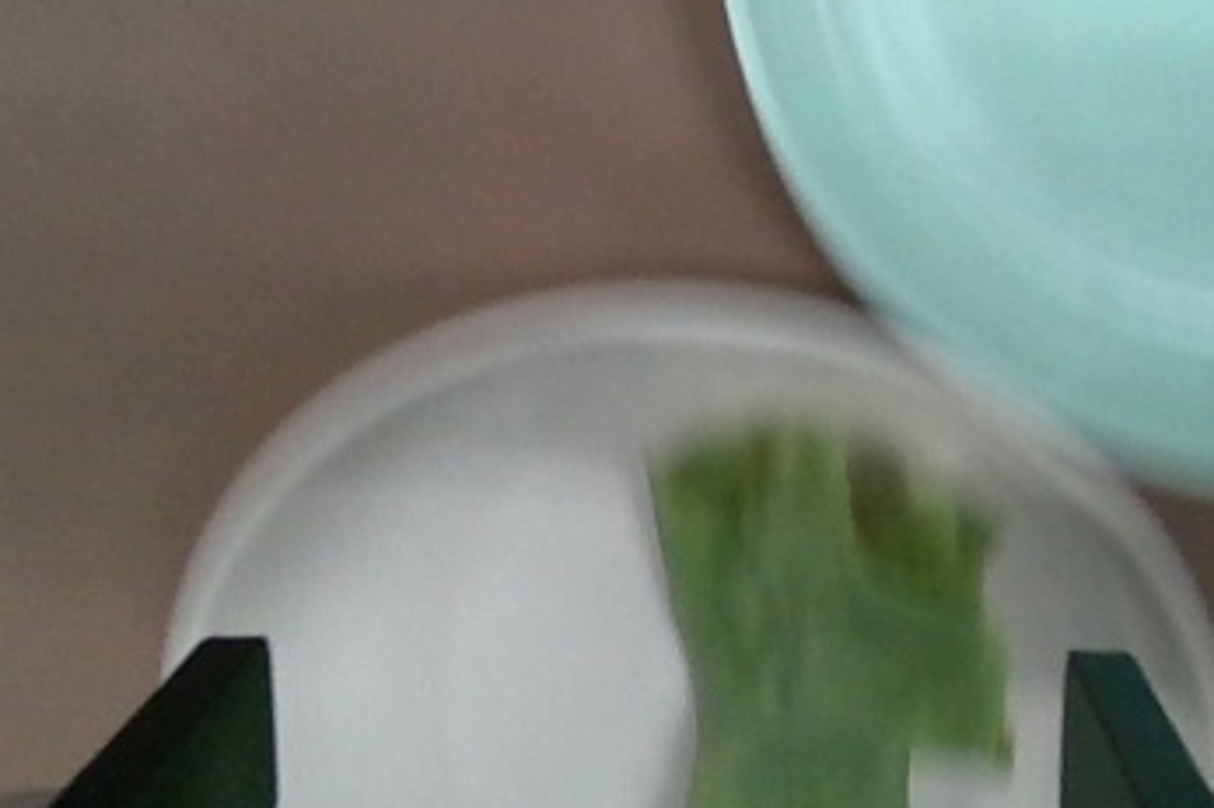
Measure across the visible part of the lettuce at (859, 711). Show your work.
Physical size ≈ 6.2 cm
Edge pixels: (693, 725), (1007, 700)
Size in the image = √((1007 - 693)² + (725 - 700)²) = 315 px
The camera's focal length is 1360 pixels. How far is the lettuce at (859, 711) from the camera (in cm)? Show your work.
Distance from the camera = focal length · physical size / size in the image = 1360 · 6.2 / 315 = 26.8 cm
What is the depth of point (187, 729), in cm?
13.0
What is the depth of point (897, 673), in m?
0.26
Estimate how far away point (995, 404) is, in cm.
23.1
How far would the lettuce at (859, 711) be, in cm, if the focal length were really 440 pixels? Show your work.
Distance from the camera = focal length · physical size / size in the image = 440 · 6.2 / 315 = 8.7 cm
